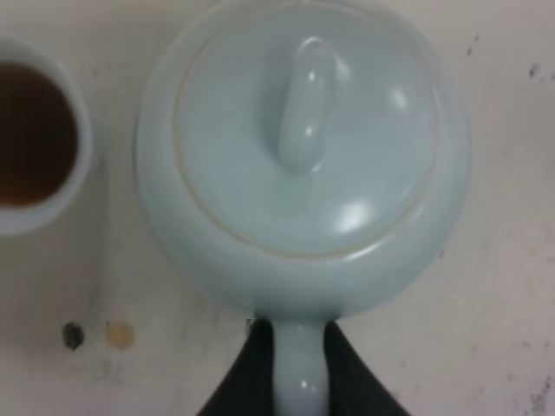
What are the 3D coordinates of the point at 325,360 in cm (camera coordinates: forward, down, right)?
(10.0, 2.9, 0.8)

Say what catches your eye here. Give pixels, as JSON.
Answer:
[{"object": "small tea drop", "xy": [120, 333]}, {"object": "pale blue teapot", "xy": [303, 165]}]

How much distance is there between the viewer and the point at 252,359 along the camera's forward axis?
99mm

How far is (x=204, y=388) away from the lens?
0.196 metres

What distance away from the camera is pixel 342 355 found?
0.331 ft

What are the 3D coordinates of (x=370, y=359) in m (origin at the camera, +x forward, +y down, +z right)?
(0.201, 0.057, 0.034)

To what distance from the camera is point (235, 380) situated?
0.093 metres

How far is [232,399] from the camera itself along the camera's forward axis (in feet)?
0.284

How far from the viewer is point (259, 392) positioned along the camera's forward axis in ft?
0.290

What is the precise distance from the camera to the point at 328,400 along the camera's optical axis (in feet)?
0.304

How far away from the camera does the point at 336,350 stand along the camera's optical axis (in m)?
0.103
